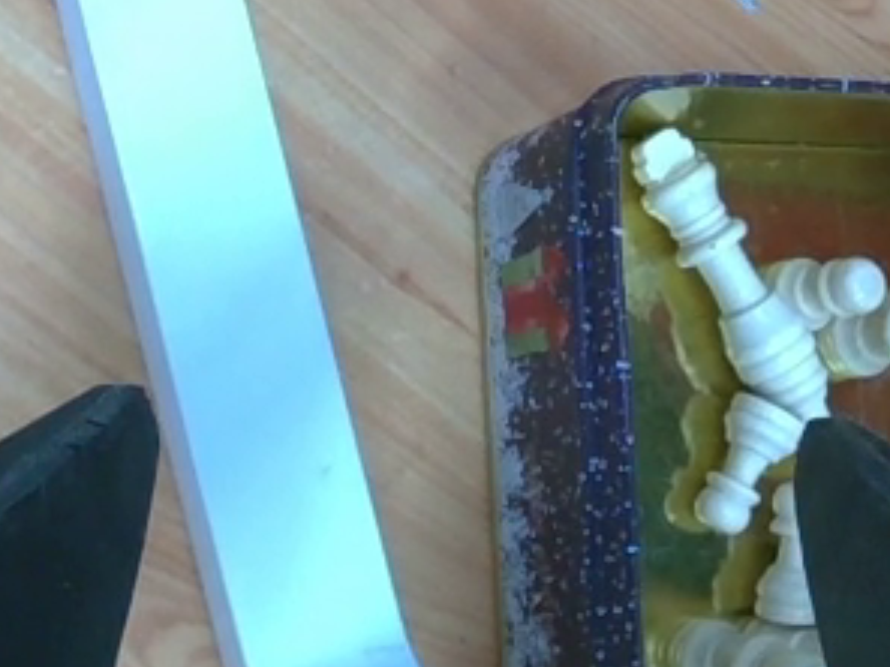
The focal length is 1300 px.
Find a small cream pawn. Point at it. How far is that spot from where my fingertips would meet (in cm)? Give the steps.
Where the fingertips would meet: pixel (470, 436), depth: about 14.9 cm
Small cream pawn: pixel (759, 425), depth: about 26.3 cm
Forward = object depth - fingertip depth = 26.3 - 14.9 = 11.4 cm
Right of the fingertips: about 5.8 cm
Down from the fingertips: about 1.2 cm
Total distance = sqrt(forward^2 + right^2 + down^2) = sqrt(11.4^2 + 5.8^2 + 1.2^2) = 12.8 cm
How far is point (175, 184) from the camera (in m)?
0.223
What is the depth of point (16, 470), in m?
0.116
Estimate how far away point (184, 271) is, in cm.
22.2
